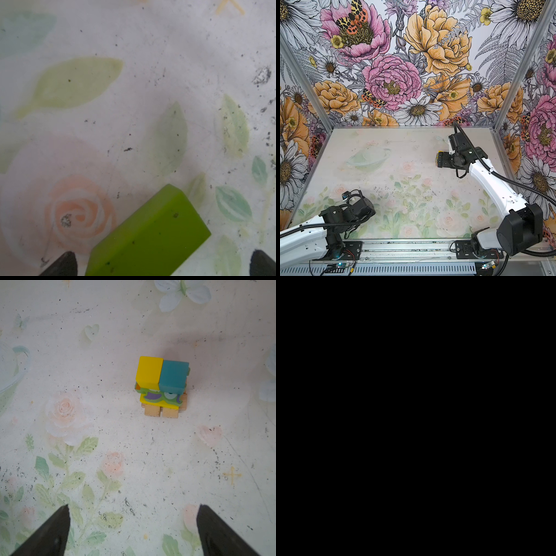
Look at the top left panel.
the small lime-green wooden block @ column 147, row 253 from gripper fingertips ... 0.01 metres
